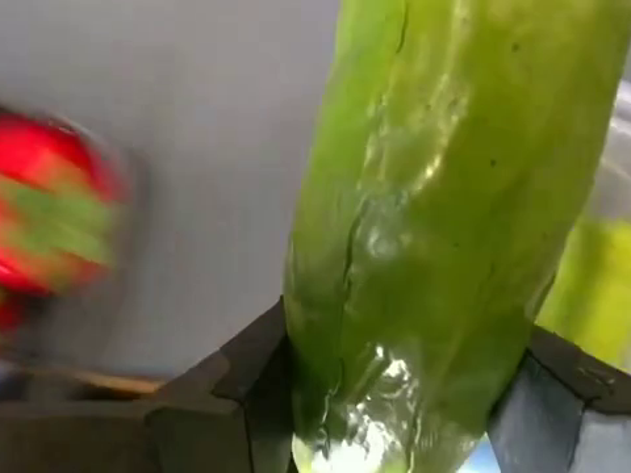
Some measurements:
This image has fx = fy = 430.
For the long green cucumber seen at column 448, row 224 and the spot at column 54, row 209, whose distance to the camera is larger? Format: JSON -> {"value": "spot at column 54, row 209"}
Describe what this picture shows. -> A long, shiny green object is held up close between gripper jaws, with a blurry grey surface and a red and green item behind it.
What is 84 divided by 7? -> 12
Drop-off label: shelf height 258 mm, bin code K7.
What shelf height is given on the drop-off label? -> 258 mm
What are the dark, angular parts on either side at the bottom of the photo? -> They are the jaws of a gripper.
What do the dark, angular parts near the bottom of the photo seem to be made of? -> They seem to be made of dark plastic or rubber.
